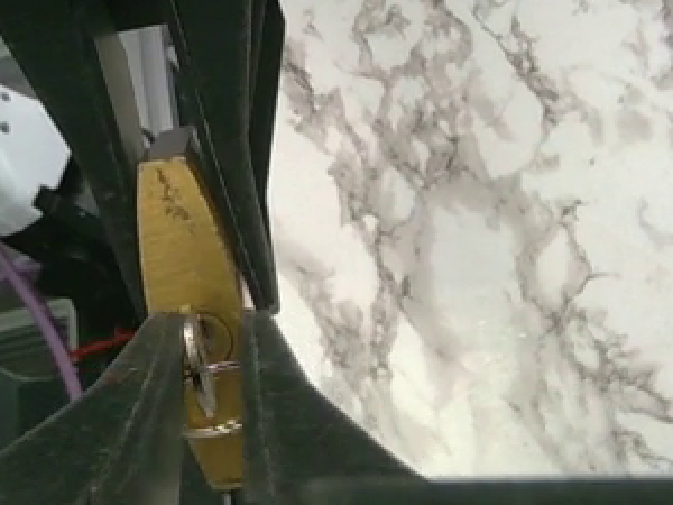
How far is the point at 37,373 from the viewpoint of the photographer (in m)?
0.562

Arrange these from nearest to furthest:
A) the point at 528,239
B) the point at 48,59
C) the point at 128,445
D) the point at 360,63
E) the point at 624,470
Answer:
the point at 128,445, the point at 48,59, the point at 624,470, the point at 528,239, the point at 360,63

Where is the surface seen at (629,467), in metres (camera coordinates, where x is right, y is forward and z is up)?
(0.156, 0.494, -0.115)

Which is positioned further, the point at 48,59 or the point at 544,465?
the point at 544,465

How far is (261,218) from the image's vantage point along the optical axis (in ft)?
0.599

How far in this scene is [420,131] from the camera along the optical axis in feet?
2.033

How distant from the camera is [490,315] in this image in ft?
1.794

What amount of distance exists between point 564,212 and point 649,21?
17.2cm

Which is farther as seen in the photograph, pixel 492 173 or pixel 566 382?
pixel 492 173

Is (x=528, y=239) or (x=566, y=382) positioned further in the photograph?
(x=528, y=239)

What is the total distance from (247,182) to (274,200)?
43.2 centimetres

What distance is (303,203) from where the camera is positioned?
60.4 centimetres

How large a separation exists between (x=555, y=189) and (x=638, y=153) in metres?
0.059

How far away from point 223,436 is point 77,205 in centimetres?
31.6

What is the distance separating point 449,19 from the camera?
666mm

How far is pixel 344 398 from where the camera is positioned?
1.747ft

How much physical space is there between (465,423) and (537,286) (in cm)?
9.8

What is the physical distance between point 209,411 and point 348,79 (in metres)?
0.512

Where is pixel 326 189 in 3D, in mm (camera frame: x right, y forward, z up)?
(-8, 607, 43)

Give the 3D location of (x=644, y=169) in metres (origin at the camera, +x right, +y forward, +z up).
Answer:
(0.196, 0.582, 0.054)

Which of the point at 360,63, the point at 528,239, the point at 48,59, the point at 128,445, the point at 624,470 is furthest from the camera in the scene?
the point at 360,63

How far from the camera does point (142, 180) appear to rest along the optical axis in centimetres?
15.7

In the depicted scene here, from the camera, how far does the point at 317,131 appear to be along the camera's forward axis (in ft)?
2.072
